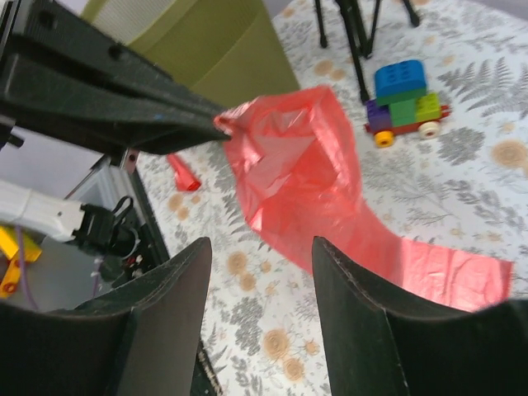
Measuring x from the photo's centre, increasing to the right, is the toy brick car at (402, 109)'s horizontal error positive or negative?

Positive

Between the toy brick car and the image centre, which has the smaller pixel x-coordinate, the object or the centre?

The centre

